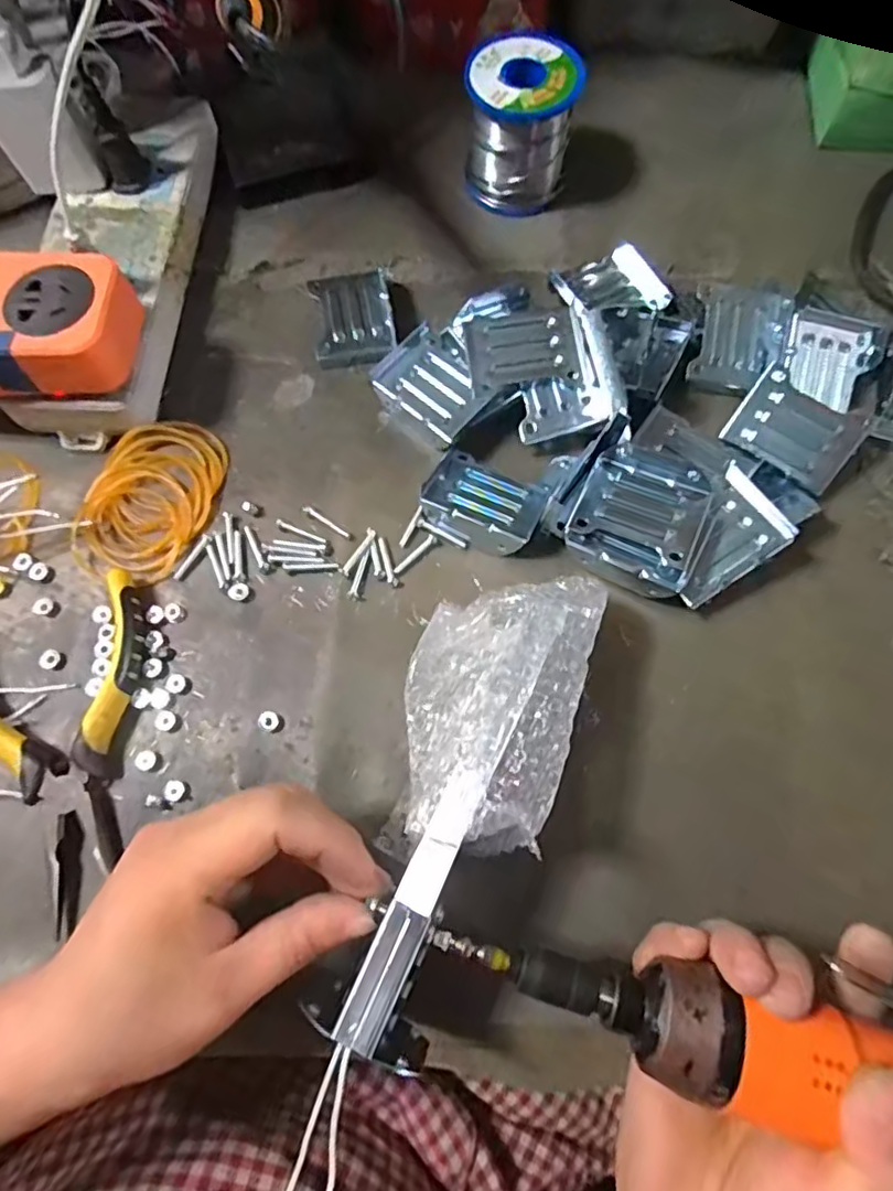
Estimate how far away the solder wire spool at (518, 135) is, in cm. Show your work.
Edges: (536, 31), (490, 211)
Real size ≈ 11.1 cm
Apparent size = √((536 - 490)² + (211 - 31)²) = 186 px
Focal length ≈ 640 px
Distance from the camera = focal length · real size / apparent size = 640 · 11.1 / 186 = 38.2 cm
